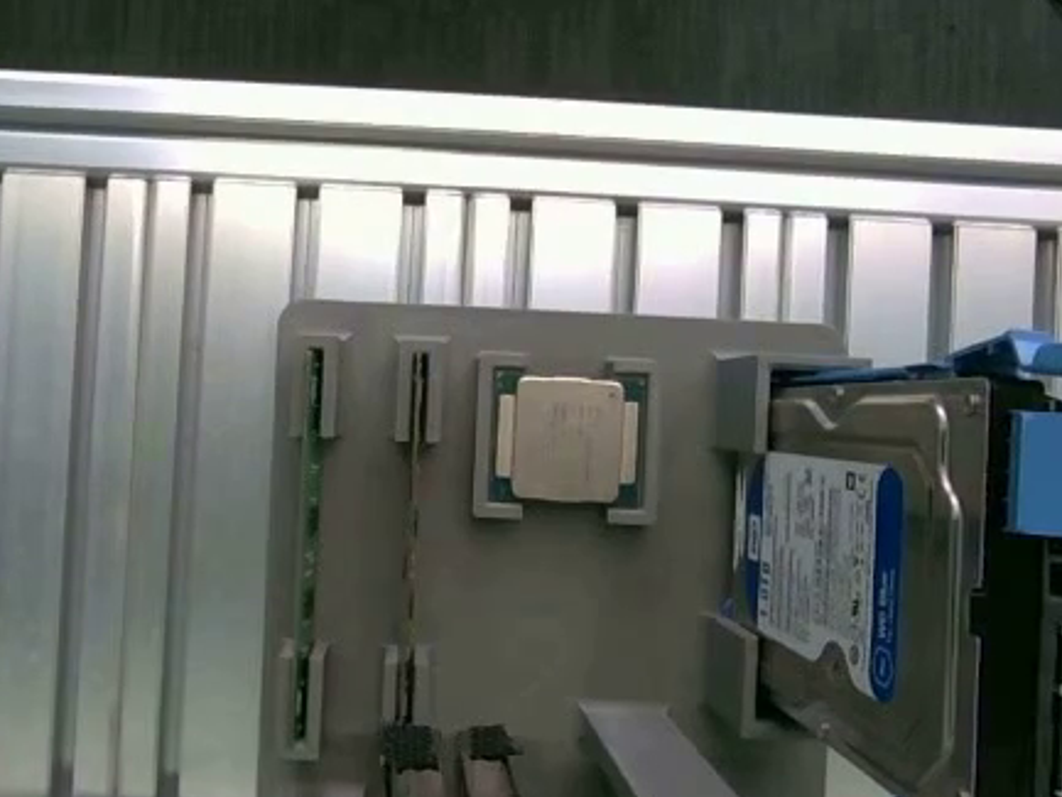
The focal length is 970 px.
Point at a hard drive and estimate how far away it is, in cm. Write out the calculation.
Position in the image: (911, 609)
Edges: (894, 790), (933, 378)
Apparent span = √((933 − 894)² + (790 − 378)²) = 414 px
True span ≈ 10.0 cm
Distance from the camera = focal length × true span ÷ apparent span = 970 × 10.0 ÷ 414 = 23.4 cm
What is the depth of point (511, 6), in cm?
121.3
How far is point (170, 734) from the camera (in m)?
0.35
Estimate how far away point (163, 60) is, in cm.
119.3
